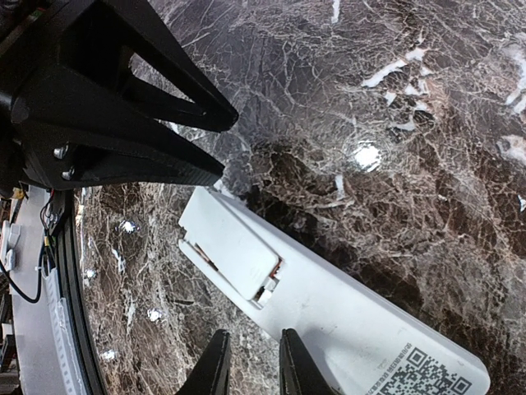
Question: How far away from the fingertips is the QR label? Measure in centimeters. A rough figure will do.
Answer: 6 cm

